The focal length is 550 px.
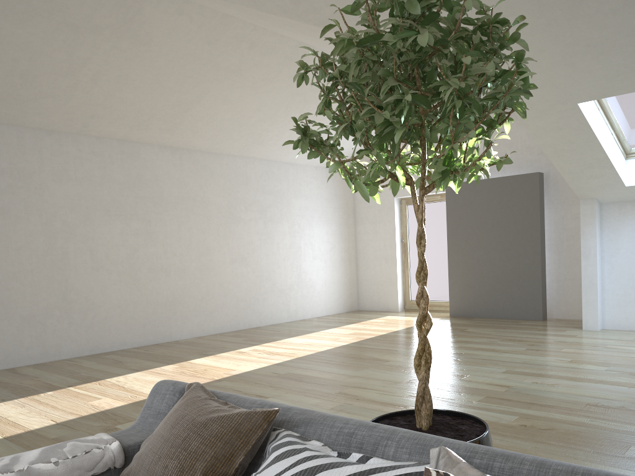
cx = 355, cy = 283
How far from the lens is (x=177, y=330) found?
312 inches

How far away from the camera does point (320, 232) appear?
10225mm

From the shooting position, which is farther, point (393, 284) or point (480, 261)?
point (393, 284)

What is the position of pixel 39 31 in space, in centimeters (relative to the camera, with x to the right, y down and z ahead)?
(-297, -236, 516)

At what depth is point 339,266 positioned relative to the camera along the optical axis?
34.9 ft

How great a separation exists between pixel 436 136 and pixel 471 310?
25.1 ft

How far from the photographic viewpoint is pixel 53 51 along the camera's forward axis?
544cm

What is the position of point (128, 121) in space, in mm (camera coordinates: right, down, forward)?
(-2872, -2044, 6946)

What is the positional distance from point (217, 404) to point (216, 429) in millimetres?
176

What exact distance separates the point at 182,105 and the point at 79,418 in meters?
4.36

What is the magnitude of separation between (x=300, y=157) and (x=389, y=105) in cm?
828

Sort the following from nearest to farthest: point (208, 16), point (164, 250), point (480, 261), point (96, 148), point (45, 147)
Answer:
point (208, 16) < point (45, 147) < point (96, 148) < point (164, 250) < point (480, 261)

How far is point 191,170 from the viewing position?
8.10 meters

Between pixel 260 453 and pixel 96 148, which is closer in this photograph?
pixel 260 453

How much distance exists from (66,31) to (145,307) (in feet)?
11.7

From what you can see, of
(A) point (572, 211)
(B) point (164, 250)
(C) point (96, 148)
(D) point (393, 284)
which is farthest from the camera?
(D) point (393, 284)

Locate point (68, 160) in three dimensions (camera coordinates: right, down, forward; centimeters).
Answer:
(-353, -151, 677)

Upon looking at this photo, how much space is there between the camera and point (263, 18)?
211 inches

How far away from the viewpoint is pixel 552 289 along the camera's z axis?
28.0 ft

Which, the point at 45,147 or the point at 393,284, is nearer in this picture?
the point at 45,147

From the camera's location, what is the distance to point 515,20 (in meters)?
1.80

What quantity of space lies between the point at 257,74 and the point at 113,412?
453cm

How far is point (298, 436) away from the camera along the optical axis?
1514 millimetres
